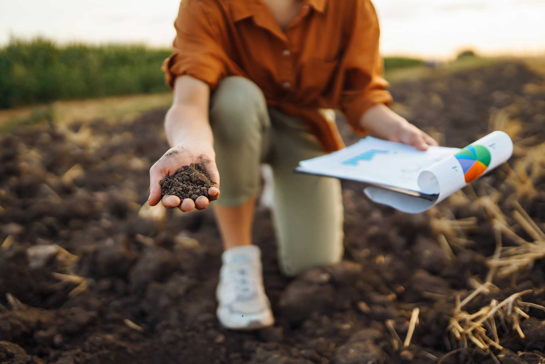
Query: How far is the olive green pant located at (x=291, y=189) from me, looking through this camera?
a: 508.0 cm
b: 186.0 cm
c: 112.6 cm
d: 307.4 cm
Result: c
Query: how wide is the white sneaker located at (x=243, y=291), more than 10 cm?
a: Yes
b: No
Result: b
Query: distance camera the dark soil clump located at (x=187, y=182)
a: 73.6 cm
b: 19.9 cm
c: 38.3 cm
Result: a
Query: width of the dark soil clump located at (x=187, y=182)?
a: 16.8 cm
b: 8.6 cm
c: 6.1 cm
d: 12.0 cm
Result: c
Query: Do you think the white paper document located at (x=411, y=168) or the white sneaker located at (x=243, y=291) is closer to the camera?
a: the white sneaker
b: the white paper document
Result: b
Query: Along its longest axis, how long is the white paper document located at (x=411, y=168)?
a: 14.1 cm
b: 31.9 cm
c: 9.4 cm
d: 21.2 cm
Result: b
